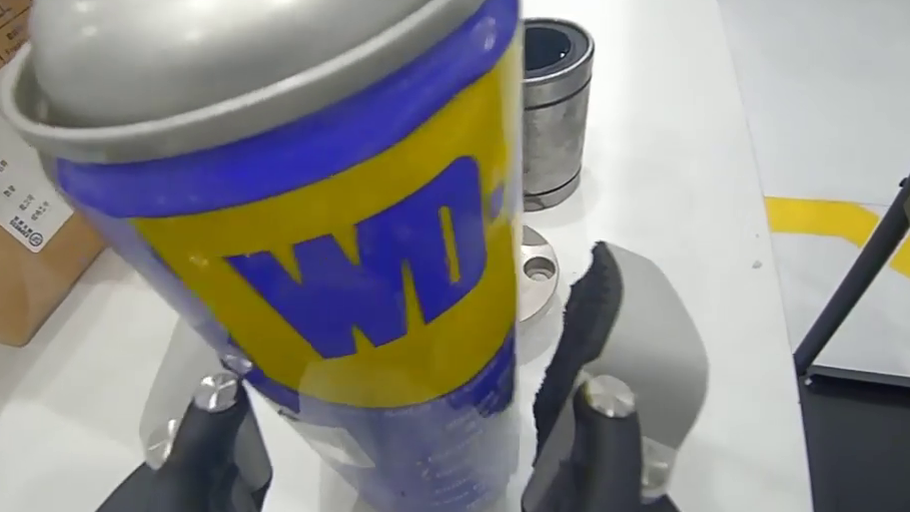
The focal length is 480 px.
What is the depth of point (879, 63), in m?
1.142
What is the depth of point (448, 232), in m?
0.063
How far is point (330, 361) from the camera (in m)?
0.075
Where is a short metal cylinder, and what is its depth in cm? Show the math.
Position in the image: (556, 48)
Endpoints: (555, 204), (559, 20)
Apparent span = sqrt((559 - 555)^2 + (204 - 20)^2) = 184 px
True span: about 8.0 cm
Depth = focal length * true span / apparent span = 480 * 8.0 / 184 = 20.9 cm
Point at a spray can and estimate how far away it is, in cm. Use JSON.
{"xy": [267, 74], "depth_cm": 4.6}
